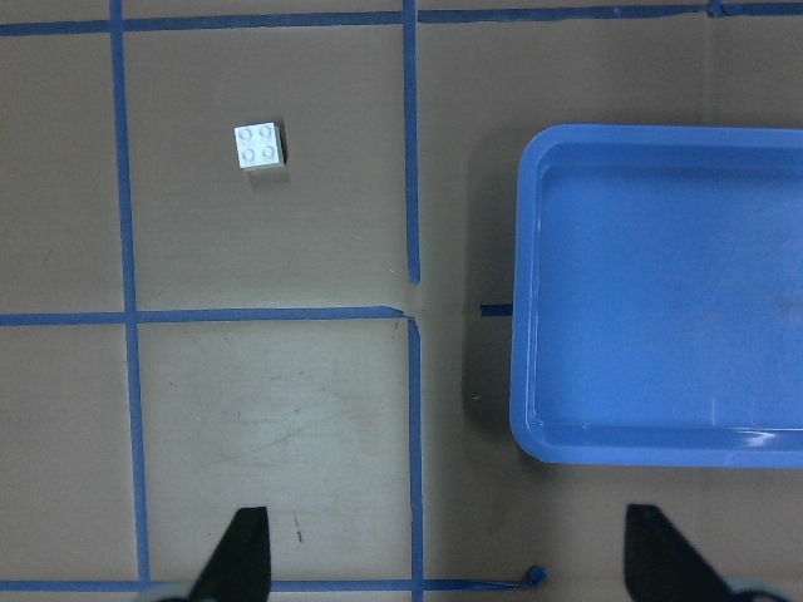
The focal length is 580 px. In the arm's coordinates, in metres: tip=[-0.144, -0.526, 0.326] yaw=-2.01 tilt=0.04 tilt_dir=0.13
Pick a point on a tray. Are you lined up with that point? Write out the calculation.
Tray: at (666, 294)
Where the gripper would land: (428, 342)
Gap right in the picture ≈ 0.198 m
Gap up in the picture ≈ 0.040 m
Picture right, in the arm's axes = (cos(yaw), sin(yaw)) = (cos(-2.01), sin(-2.01)) = (-0.425, -0.905)
Picture up, in the arm's axes = (-sin(yaw), cos(yaw)) = (0.905, -0.425)
Move = gap right × picture right + gap up × picture up = 0.198 × (-0.425, -0.905) + 0.040 × (0.905, -0.425) = (-0.048, -0.196) m
New position = tip + move = (-0.144, -0.526) + (-0.048, -0.196) = (-0.192, -0.722) m
Length of the move = √((-0.048)² + (-0.196)²) = 0.202 m
Lined up (within 0.02 m)? 0.202 ≥ 0.02, so no
